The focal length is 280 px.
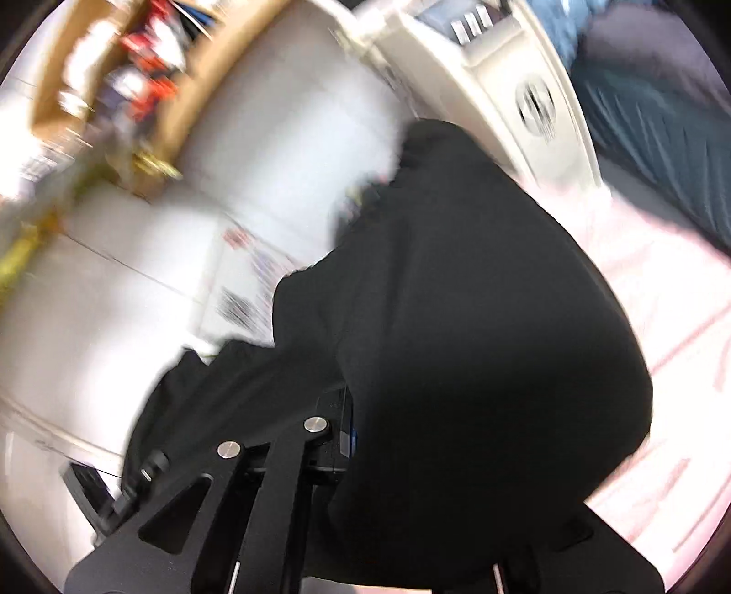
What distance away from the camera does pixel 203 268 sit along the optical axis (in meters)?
0.90

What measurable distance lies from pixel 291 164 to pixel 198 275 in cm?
59.2

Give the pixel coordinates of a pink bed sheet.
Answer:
(662,329)

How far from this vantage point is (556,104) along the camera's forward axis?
0.53m

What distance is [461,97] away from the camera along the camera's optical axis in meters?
0.53

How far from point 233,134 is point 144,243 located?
544 millimetres

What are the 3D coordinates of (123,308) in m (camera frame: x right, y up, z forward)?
(-0.699, -0.032, 0.591)

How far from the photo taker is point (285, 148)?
101.4 cm

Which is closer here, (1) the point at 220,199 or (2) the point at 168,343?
(2) the point at 168,343

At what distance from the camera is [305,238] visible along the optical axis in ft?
4.40

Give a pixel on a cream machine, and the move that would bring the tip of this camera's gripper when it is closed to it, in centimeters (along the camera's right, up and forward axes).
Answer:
[502, 92], offset (35.3, 56.4, 38.5)

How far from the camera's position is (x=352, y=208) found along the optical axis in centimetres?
112.5

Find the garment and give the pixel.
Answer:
[480,343]

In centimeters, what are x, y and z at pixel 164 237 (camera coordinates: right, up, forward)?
(-71.2, 21.3, 80.4)

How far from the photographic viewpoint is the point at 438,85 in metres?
0.54

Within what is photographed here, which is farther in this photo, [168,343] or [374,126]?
[374,126]

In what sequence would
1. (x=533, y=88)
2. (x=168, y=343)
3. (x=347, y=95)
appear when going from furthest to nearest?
(x=347, y=95), (x=168, y=343), (x=533, y=88)

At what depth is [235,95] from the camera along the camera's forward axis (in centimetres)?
77.9

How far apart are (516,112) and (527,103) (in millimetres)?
51

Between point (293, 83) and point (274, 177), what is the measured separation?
417 millimetres
